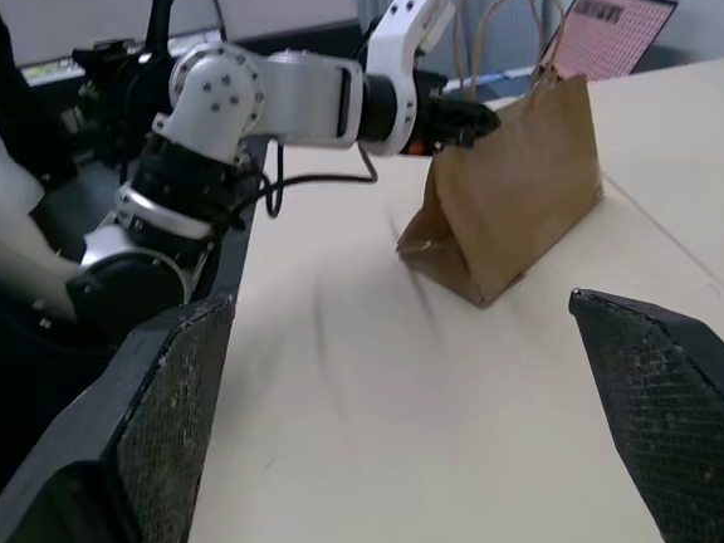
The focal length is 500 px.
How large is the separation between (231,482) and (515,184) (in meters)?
0.298

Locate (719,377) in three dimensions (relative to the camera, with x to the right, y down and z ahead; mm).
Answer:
(47, 14, 66)

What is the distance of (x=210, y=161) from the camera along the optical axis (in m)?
0.300

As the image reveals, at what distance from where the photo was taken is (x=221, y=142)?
29.7 cm

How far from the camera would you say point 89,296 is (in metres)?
0.286

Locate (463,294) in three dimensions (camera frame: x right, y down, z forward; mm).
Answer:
(80, 18, 396)

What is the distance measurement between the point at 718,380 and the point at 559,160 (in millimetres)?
394

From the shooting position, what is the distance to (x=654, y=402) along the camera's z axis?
0.076 metres

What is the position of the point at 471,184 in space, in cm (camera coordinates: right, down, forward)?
(8.2, -6.6, 37.3)

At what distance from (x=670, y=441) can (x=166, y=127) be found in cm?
29.1

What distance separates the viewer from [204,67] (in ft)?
0.911

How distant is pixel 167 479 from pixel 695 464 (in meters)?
0.072

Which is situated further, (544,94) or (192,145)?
(544,94)

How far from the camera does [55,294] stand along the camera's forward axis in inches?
11.61

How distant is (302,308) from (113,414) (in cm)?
35.6

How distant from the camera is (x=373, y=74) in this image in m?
0.342

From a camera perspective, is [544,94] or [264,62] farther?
[544,94]

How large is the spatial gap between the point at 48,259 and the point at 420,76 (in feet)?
0.889

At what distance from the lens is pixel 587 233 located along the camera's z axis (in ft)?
1.431

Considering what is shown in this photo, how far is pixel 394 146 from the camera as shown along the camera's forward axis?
35.0 cm
